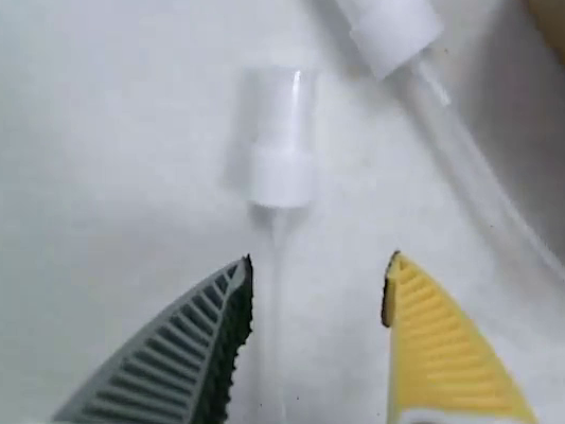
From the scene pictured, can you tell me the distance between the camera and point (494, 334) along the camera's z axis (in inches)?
7.07

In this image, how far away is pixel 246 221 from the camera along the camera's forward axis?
18.0 cm

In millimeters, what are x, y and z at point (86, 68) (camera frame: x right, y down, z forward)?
(-70, -51, 172)

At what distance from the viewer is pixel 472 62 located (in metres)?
0.152

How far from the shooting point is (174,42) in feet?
0.540

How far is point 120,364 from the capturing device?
0.304 feet

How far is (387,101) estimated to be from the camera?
0.160 meters

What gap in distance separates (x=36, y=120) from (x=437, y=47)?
0.477ft

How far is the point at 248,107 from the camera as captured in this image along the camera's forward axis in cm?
16.7

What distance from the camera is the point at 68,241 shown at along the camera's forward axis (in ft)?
0.635

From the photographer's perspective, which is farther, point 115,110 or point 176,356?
point 115,110

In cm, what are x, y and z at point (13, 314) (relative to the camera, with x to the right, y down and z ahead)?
(-11.5, 4.4, 20.8)

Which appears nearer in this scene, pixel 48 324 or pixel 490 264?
pixel 490 264

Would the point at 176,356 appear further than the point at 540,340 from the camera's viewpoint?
No

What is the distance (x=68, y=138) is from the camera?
18.1 cm

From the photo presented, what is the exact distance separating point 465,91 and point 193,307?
11.1 cm

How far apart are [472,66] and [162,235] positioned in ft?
0.414

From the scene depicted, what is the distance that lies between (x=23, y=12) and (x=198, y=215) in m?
0.094

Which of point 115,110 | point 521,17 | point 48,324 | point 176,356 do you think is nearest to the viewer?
point 176,356

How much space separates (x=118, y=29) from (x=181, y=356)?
12.1 centimetres

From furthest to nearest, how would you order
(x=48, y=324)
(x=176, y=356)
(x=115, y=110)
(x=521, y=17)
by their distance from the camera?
1. (x=48, y=324)
2. (x=115, y=110)
3. (x=521, y=17)
4. (x=176, y=356)

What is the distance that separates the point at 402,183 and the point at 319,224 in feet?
0.109

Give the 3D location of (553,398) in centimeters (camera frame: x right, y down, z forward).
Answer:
(10.4, 7.2, 18.4)
